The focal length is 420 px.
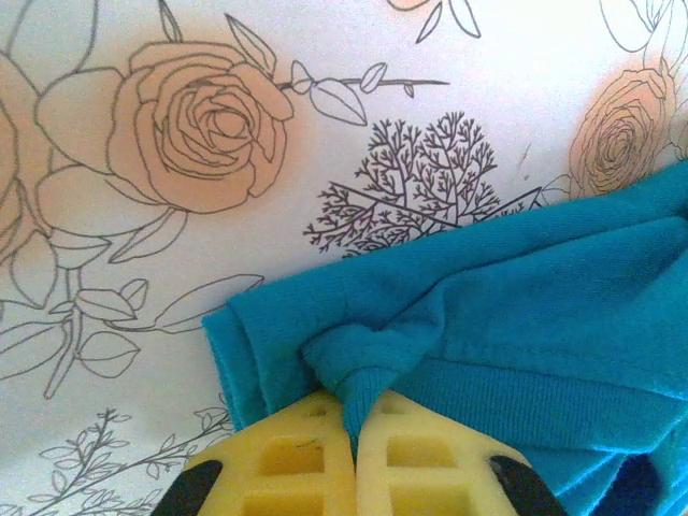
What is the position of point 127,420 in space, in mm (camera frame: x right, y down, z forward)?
(-42, 31, 79)

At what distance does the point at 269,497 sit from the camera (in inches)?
2.34

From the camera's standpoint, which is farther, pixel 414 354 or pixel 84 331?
pixel 414 354

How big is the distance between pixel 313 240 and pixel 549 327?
6.3 cm

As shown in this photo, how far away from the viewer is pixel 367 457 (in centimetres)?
6.4

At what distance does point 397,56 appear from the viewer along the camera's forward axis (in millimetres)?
73

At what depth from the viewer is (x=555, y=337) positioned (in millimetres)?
101

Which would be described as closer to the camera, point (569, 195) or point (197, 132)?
point (197, 132)

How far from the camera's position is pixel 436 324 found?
0.093 meters

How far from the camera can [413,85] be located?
77 millimetres

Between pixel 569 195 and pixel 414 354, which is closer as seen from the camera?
pixel 414 354

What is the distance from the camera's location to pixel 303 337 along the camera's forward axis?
0.269 feet

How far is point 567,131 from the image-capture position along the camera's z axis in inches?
3.92

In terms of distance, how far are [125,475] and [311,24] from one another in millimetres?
92

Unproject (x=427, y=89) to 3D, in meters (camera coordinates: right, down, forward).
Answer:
(0.015, -0.032, 0.078)

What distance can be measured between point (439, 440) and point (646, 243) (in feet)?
0.261

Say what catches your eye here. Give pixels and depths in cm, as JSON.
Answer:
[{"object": "shirt", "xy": [516, 290], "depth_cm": 9.9}]

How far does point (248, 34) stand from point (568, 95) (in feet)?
0.240
